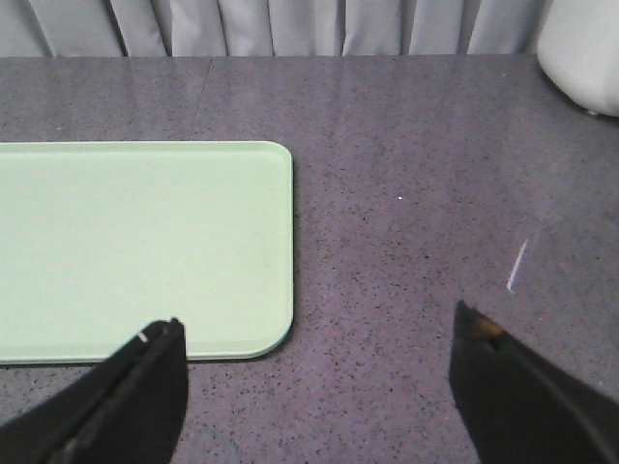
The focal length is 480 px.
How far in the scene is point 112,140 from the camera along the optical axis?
0.544m

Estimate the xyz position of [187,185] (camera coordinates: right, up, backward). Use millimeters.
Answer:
(-121, 36, -483)

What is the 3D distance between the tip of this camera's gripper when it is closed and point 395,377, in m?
0.234

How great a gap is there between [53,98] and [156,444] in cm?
62.8

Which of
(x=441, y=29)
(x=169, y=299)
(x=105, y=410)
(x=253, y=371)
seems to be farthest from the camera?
(x=441, y=29)

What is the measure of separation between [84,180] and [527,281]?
426mm

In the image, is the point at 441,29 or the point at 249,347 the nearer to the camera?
the point at 249,347

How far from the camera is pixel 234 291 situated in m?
0.383

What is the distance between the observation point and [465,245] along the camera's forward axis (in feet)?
1.390

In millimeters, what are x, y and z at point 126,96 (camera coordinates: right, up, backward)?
(-233, 161, -620)

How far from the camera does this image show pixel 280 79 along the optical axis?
0.655 meters

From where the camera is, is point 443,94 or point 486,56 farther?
point 486,56

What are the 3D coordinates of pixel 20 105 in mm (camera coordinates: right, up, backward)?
(-357, 144, -600)

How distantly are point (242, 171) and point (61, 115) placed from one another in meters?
0.256

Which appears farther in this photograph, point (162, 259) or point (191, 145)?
point (191, 145)

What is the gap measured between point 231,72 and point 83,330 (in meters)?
0.430

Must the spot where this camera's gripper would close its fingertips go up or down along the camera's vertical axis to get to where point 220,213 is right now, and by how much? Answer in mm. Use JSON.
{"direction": "up", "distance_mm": 39}

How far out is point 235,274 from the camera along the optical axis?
1.298 ft

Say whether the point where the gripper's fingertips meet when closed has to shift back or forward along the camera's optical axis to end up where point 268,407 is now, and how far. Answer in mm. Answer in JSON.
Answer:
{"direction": "forward", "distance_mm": 197}

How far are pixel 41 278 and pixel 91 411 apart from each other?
36.4cm

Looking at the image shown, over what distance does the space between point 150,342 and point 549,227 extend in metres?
0.426

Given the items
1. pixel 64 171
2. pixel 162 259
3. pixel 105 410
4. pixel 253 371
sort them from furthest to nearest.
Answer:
pixel 64 171 > pixel 162 259 > pixel 253 371 > pixel 105 410

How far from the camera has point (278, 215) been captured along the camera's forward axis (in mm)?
450

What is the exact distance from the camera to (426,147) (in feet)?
1.759

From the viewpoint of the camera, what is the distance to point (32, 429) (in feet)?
0.231

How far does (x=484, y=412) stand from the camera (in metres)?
0.097

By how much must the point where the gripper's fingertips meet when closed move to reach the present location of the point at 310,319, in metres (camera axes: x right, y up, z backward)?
(0.000, -0.044, -0.248)
